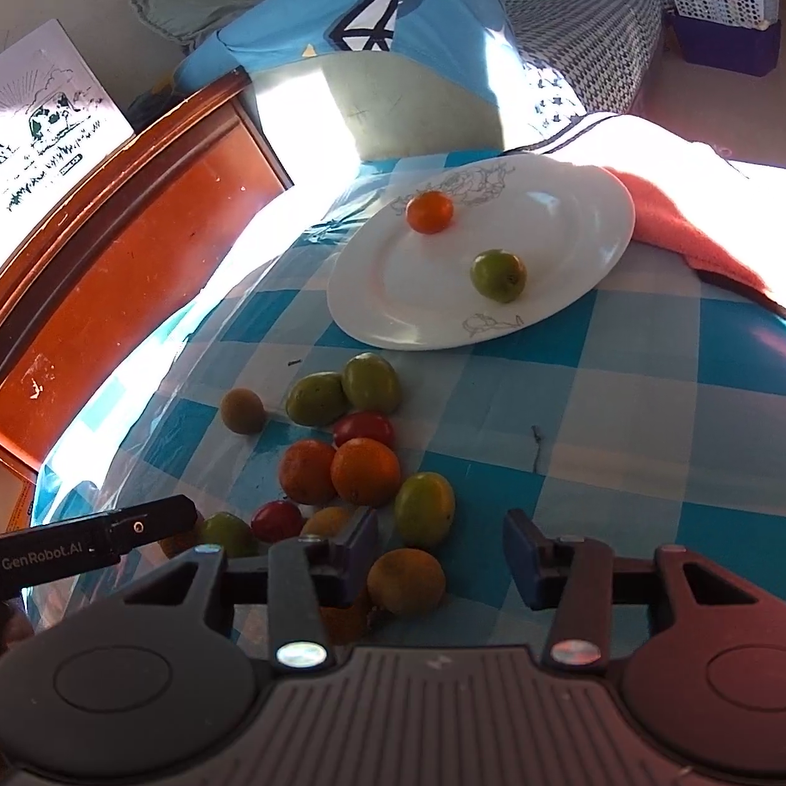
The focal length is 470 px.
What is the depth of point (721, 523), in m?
0.147
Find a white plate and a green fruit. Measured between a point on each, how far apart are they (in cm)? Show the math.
White plate: pixel (570, 239), depth ≈ 25.1 cm
Green fruit: pixel (498, 275), depth ≈ 22.6 cm
Offset across the image ≈ 5.6 cm
Depth offset = 25.1 - 22.6 = 2.5 cm
Total distance = √(offset across the image² + depth offset²) = √(5.6² + 2.5²) = 6.1 cm
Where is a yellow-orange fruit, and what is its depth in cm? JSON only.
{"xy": [405, 581], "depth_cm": 15.6}
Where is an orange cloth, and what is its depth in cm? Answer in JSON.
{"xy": [688, 233], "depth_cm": 20.7}
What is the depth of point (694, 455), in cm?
16.6
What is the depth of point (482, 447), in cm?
20.2
